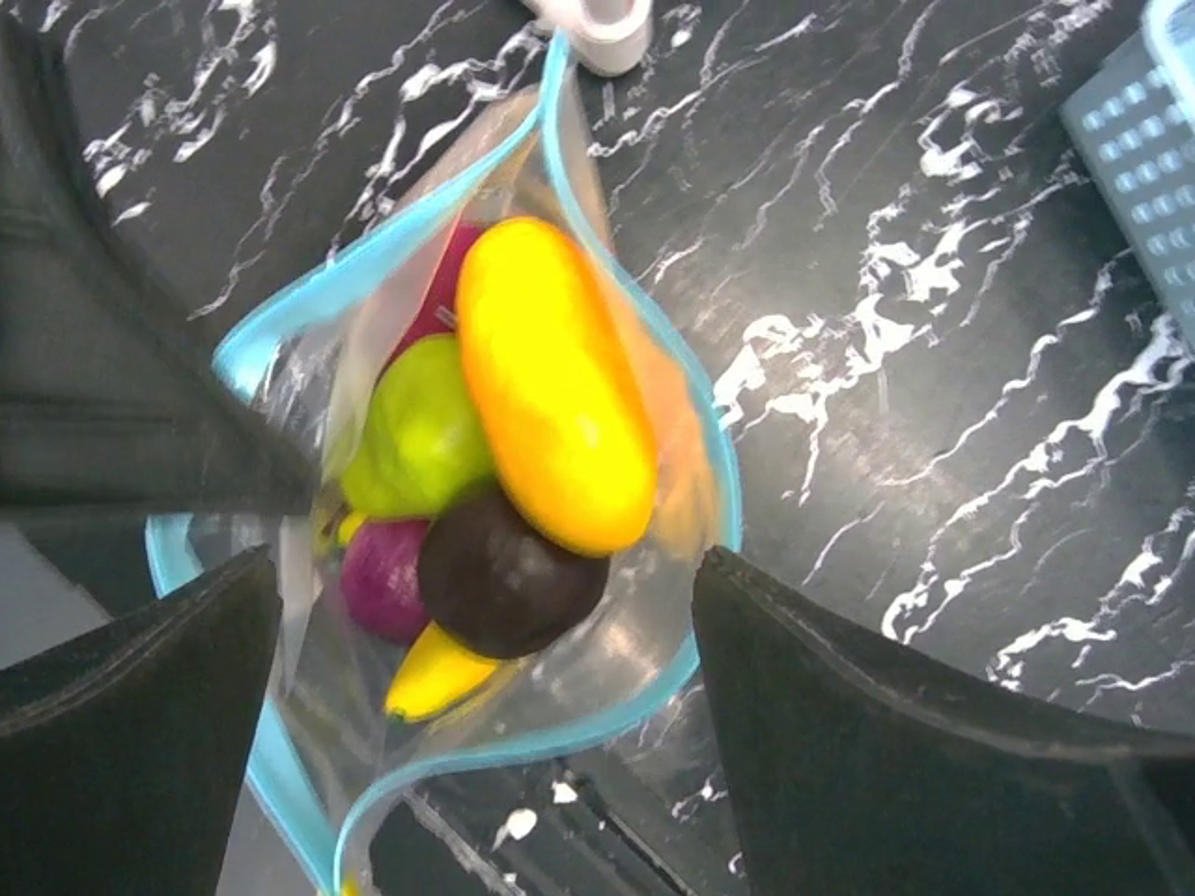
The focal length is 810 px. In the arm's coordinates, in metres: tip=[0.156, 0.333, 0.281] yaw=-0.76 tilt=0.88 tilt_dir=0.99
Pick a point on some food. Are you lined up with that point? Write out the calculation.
Food: pixel (512, 588)
Spot straight below the gripper: (548, 516)
Error right in the image: about -0.013 m
Error up in the image: about -0.025 m
Image right, in the arm's axes = (cos(yaw), sin(yaw)) = (cos(-0.76), sin(-0.76)) = (0.725, -0.689)
Image up, in the arm's axes = (-sin(yaw), cos(yaw)) = (0.689, 0.725)
Move = error right * image right + error up * image up = -0.013 * (0.725, -0.689) + (-0.025) * (0.689, 0.725) = (-0.027, -0.009) m
New position = tip + move = (0.156, 0.333) + (-0.027, -0.009) = (0.129, 0.324) m
Distance to move = sqrt((-0.027)^2 + (-0.009)^2) = 0.028 m
Lined up (within 0.02 m)? 0.028 >= 0.02, so no
